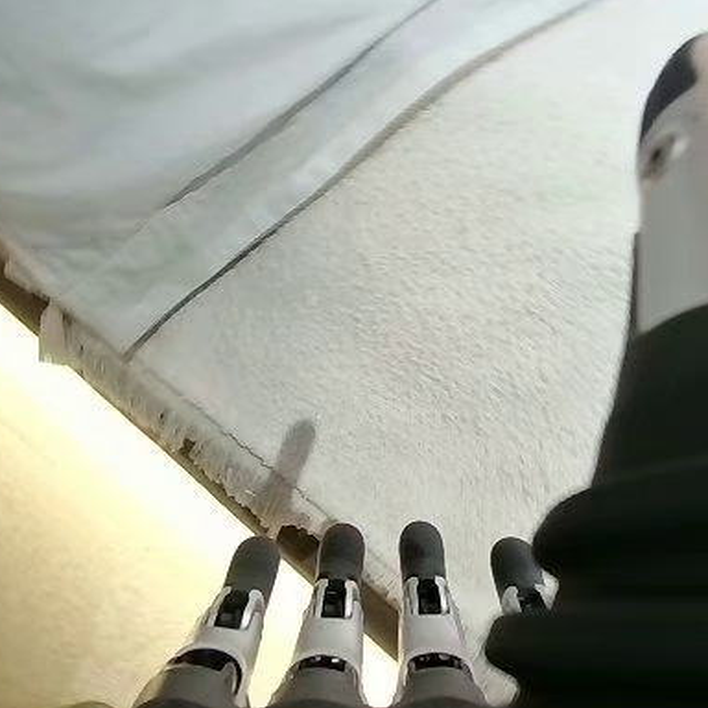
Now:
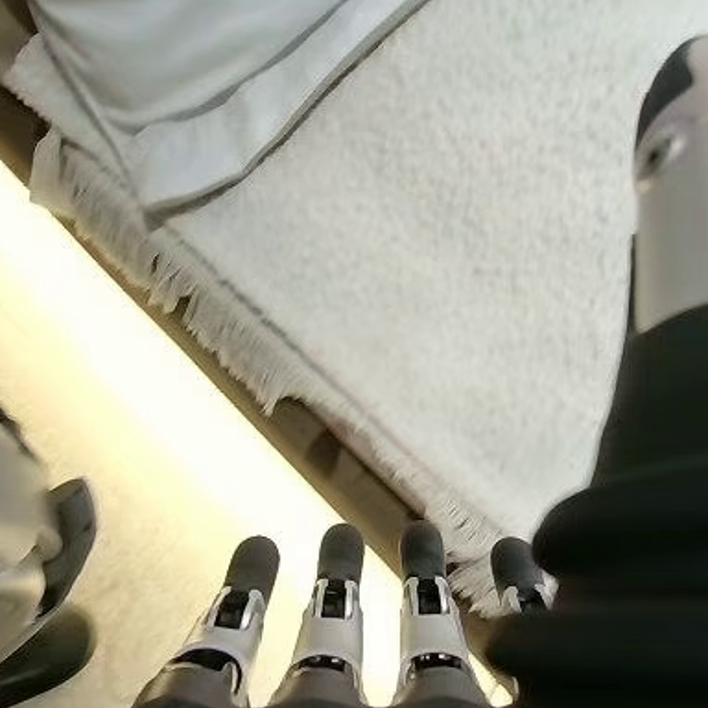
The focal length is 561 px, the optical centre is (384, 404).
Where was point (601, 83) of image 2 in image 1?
[539, 264]
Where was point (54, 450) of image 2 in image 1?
[67, 556]
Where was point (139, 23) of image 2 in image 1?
[136, 222]
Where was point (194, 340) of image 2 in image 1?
[202, 472]
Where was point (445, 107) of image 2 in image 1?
[410, 282]
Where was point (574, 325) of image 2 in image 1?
[529, 463]
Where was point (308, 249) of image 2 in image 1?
[300, 402]
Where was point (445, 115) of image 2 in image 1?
[410, 288]
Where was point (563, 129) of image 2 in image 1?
[510, 302]
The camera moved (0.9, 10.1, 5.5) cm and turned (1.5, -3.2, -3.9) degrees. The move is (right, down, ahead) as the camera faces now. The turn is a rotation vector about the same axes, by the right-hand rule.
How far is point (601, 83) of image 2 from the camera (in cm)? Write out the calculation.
Same point in image 1: (539, 264)
Lens distortion: small
Without the rotation = (539, 264) rotated by (-1.5, 3.2, 3.9) degrees = (581, 289)
Parallax in y = 289 - 83 = 206 px
Pixels from centre = 289 - 404 = -115 px
Depth = (focal length × move down - pixels from centre × move ahead) / parallax = (561 × 10.1 - (-115) × 5.5) / 206 = (5666.1 - (-632.5)) / 206 = 6298.6 / 206 = 30.6 cm
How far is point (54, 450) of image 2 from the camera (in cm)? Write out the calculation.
Same point in image 1: (67, 556)
Lens distortion: small
Without the rotation = (67, 556) rotated by (-1.5, 3.2, 3.9) degrees = (95, 547)
Parallax in y = 547 - 450 = 97 px
Pixels from centre = 547 - 404 = 143 px
Depth = (focal length × move down - pixels from centre × move ahead) / parallax = (561 × 10.1 - 143 × 5.5) / 97 = (5666.1 - 786.5) / 97 = 4879.6 / 97 = 50.3 cm
